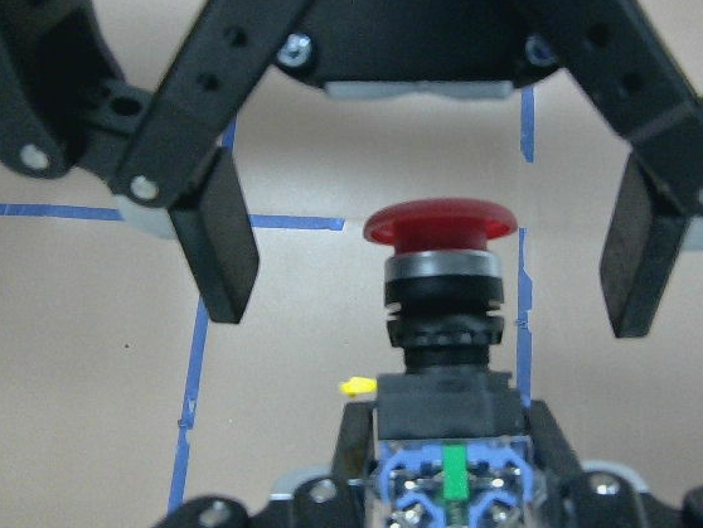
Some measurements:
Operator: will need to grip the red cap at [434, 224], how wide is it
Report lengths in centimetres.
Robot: roughly 1.2 centimetres
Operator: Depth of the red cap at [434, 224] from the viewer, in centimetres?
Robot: Roughly 13.8 centimetres from the viewpoint.
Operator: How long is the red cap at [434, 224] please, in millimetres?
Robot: Probably 38 millimetres.
